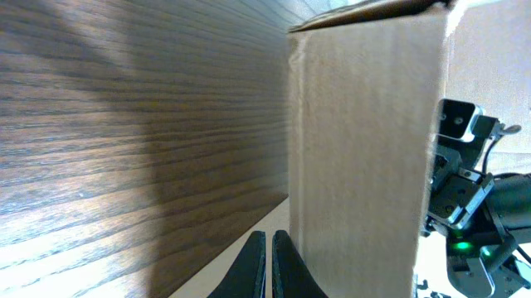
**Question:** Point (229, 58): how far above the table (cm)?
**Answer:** Measured up from the table, point (229, 58) is at 0.0 centimetres.

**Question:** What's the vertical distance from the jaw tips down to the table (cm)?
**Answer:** To bring its tips level with the table, the hand must descend 9.4 centimetres.

